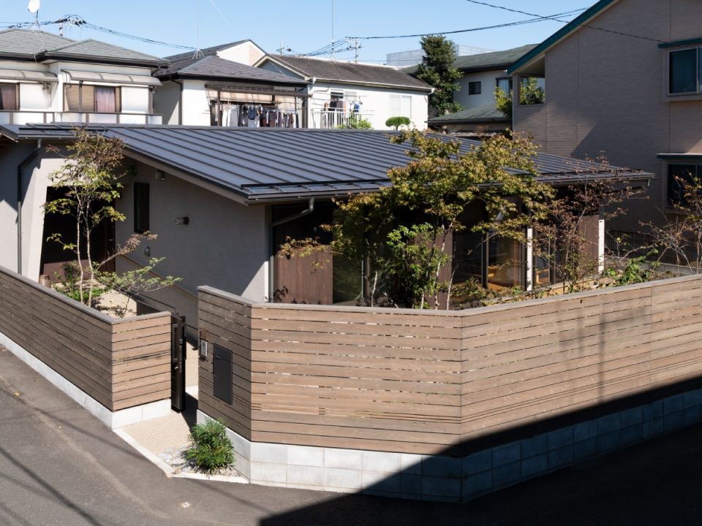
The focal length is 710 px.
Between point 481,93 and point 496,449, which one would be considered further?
point 481,93

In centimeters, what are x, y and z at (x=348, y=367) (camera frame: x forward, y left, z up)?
(757, 3, -112)

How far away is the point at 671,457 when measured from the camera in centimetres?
868

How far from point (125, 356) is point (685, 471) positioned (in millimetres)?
6979

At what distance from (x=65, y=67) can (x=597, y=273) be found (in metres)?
24.1

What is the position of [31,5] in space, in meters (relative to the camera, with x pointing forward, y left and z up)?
(31.16, 14.02, 11.29)

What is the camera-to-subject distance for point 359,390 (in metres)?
7.58

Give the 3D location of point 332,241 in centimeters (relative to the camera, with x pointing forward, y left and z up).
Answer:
(1124, 29, 34)

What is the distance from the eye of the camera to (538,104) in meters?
26.4

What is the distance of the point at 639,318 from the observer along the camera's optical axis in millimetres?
8930

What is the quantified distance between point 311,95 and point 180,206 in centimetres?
2355

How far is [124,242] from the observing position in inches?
599

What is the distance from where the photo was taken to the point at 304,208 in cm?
1130

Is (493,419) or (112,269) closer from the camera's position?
(493,419)

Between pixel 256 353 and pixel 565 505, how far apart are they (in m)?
3.65

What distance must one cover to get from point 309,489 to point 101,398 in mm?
3426

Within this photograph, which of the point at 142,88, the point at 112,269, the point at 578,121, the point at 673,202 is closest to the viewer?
the point at 112,269

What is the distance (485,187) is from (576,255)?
3.04 m

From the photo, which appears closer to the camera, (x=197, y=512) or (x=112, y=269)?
(x=197, y=512)

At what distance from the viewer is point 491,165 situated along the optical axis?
10.1m

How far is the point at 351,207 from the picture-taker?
33.9 ft

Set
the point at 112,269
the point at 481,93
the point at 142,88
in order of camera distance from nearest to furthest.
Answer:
the point at 112,269, the point at 142,88, the point at 481,93

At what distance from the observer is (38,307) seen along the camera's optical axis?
36.6 ft
